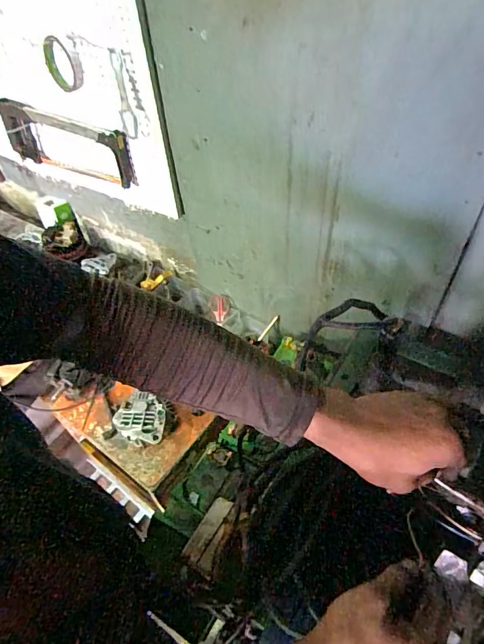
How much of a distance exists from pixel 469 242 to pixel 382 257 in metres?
0.141

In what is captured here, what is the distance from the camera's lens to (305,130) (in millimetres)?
682

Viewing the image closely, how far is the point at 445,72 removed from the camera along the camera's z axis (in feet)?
1.720

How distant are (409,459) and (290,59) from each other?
573 mm

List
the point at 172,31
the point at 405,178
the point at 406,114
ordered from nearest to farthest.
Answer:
the point at 406,114 < the point at 405,178 < the point at 172,31

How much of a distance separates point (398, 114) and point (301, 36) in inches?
6.92

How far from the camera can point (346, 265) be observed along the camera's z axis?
802 mm

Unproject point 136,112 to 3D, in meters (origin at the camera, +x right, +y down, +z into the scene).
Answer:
(-0.206, -0.407, 0.845)

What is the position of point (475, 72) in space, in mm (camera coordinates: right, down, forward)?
(273, -291, 508)

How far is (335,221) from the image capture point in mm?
761

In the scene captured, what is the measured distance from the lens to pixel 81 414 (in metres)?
1.058

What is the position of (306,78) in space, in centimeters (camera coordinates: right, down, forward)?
(9.4, -35.4, 63.4)

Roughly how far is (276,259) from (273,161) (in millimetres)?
213

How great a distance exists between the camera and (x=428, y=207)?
2.134 ft

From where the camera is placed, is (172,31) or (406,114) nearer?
(406,114)

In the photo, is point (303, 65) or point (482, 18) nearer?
point (482, 18)

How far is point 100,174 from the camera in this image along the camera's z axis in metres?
1.044

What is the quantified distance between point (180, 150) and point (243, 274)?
309 mm

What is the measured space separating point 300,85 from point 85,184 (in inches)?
26.86

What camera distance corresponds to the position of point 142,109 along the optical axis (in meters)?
0.836

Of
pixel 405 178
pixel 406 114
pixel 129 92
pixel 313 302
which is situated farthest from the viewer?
pixel 313 302

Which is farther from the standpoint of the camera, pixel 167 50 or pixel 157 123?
pixel 157 123

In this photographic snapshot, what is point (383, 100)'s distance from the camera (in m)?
0.589
